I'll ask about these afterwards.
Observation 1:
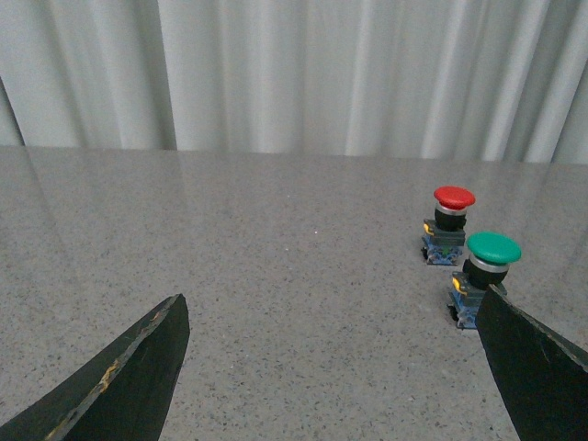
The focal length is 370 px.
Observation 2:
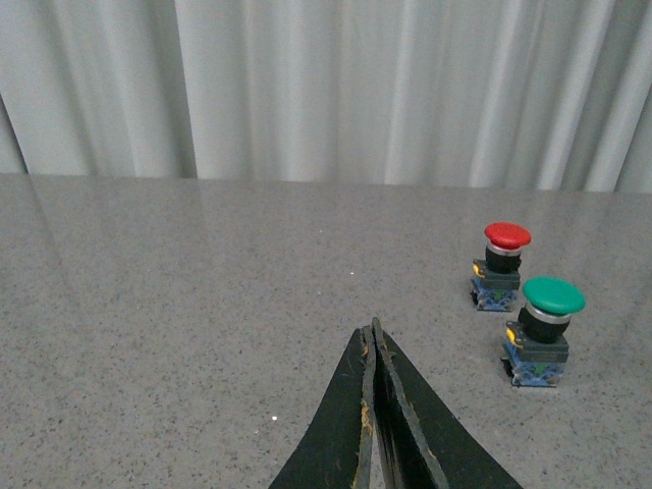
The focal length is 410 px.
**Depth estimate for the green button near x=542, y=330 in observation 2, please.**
11 inches

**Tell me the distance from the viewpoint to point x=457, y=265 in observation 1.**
15 inches

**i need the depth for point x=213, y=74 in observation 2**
24 inches

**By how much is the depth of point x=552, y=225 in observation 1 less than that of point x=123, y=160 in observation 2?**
9 inches

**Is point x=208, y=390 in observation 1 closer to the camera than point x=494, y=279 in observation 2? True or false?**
true

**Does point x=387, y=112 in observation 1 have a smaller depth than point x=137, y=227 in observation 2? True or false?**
false

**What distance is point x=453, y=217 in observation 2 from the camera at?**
22 inches

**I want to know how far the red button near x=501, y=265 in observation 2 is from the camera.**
14 inches

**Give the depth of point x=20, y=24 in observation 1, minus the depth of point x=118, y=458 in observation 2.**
14 inches

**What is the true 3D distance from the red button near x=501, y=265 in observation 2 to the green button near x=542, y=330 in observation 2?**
4 inches

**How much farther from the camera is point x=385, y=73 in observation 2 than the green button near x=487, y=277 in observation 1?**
13 inches

